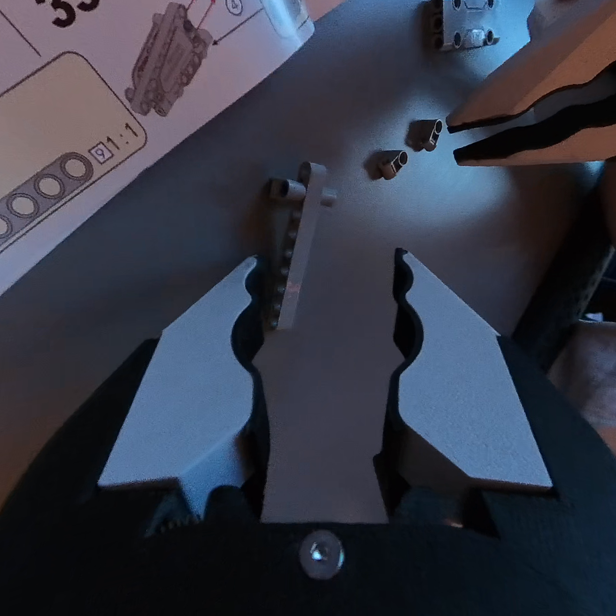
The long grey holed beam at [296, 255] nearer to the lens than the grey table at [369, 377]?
Yes.

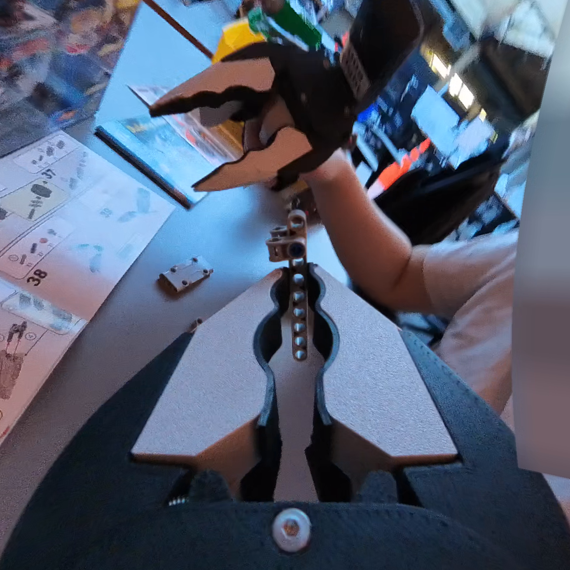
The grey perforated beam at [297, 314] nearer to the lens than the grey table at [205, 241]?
Yes.

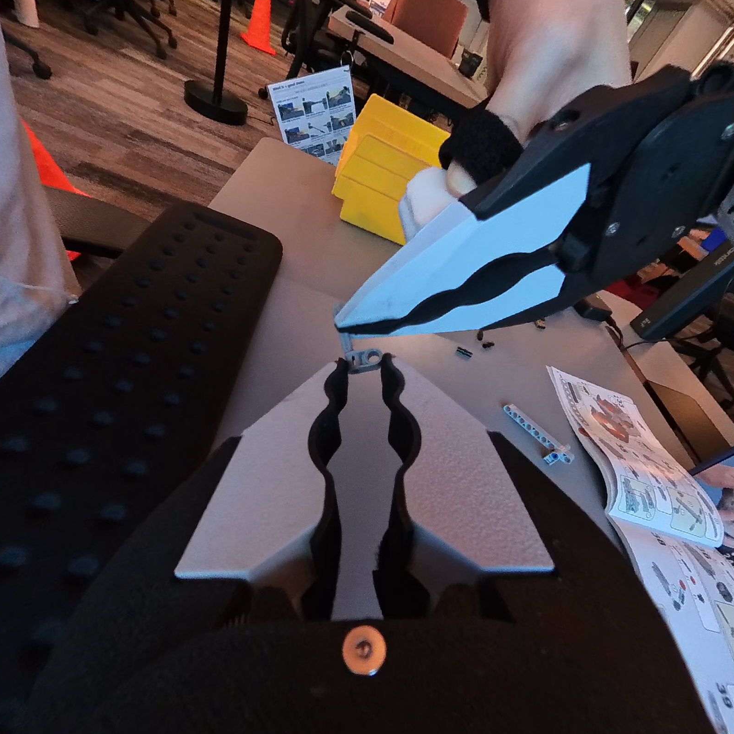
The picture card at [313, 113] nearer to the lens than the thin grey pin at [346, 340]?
No.

